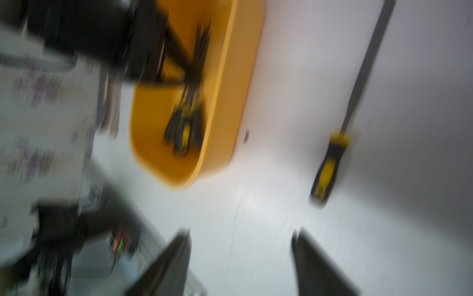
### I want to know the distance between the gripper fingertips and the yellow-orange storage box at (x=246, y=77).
approximately 15.7 cm

